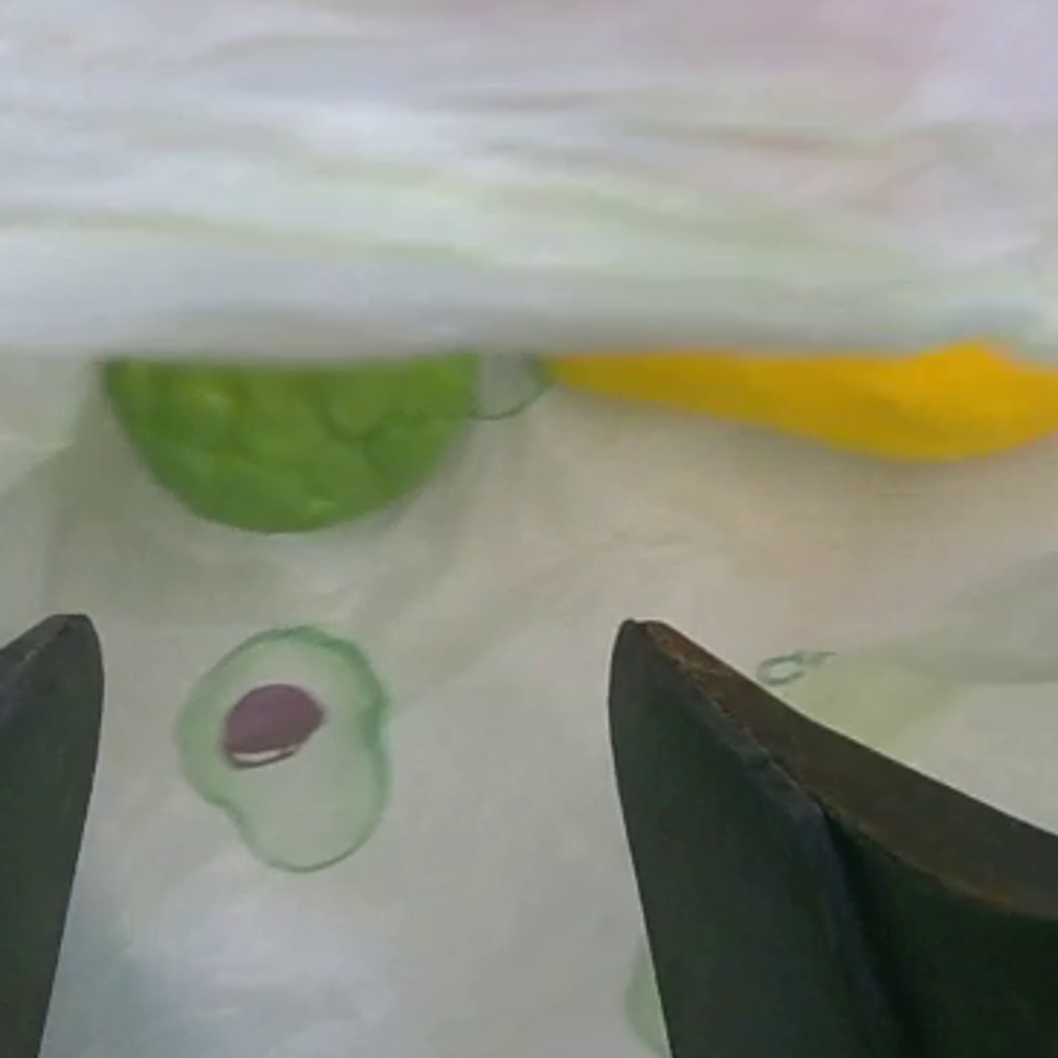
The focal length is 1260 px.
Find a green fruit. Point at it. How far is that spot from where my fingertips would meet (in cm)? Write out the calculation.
Where the fingertips would meet: pixel (350, 645), depth ≈ 14.9 cm
Green fruit: pixel (288, 447), depth ≈ 25.5 cm
Forward = object depth - fingertip depth = 25.5 - 14.9 = 10.6 cm
Right of the fingertips ≈ -1.5 cm
Down from the fingertips ≈ -2.7 cm
Distance = √(forward² + right² + down²) = √(10.6² + (-1.5)² + (-2.7)²) = 11.0 cm
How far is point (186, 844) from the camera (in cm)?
26.4
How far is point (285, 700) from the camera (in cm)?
26.8
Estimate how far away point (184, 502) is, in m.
0.277
